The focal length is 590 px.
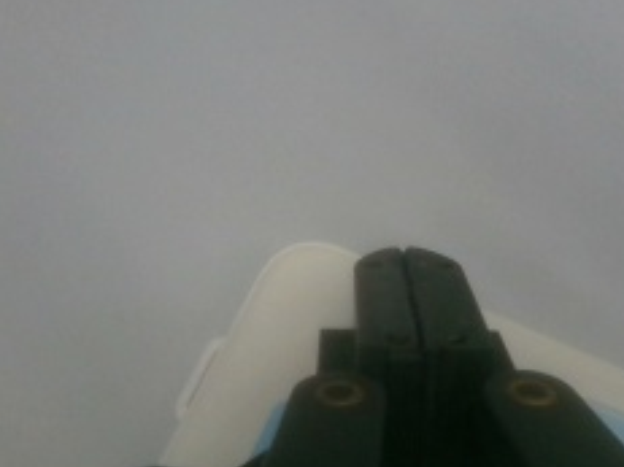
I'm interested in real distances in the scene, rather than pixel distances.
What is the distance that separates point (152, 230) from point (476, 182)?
87mm

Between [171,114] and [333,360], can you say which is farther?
[171,114]

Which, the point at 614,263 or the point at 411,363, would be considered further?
the point at 614,263

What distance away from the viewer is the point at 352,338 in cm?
9.4

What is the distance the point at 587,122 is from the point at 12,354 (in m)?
0.162

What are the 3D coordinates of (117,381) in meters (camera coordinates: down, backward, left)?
(0.036, -0.144, 0.047)

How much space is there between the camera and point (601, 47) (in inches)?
6.57

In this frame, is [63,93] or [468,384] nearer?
[468,384]

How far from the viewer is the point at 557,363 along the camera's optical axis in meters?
0.110

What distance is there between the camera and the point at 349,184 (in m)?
0.158

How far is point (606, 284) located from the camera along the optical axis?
0.473 feet

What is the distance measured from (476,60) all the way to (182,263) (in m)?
0.100

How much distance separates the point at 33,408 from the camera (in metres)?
0.143

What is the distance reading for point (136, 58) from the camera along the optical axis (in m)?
0.175

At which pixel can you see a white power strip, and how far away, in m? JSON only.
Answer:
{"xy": [276, 327], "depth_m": 0.117}

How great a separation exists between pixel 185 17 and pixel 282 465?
0.152 metres

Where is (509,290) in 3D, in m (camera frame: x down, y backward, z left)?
(0.014, -0.145, -0.050)

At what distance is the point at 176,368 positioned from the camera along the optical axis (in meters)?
0.144
